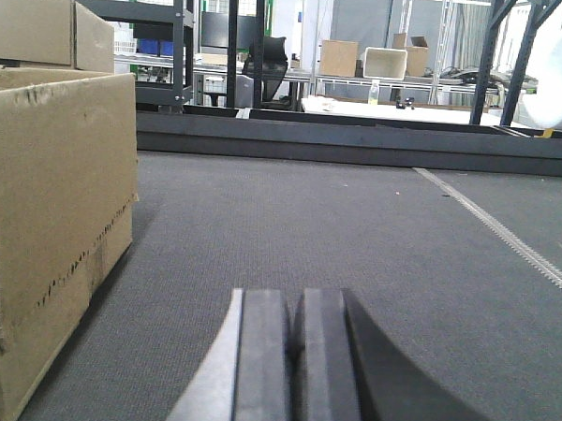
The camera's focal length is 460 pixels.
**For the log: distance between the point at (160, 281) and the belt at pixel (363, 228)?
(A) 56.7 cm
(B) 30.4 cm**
(B) 30.4 cm

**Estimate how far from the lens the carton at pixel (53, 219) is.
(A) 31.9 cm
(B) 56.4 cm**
(A) 31.9 cm

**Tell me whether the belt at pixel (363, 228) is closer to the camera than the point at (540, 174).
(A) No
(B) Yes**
(B) Yes

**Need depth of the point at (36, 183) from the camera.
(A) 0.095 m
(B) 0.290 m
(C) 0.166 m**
(B) 0.290 m

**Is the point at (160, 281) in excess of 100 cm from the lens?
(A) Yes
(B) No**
(B) No

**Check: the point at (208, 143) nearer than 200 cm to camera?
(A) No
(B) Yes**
(B) Yes

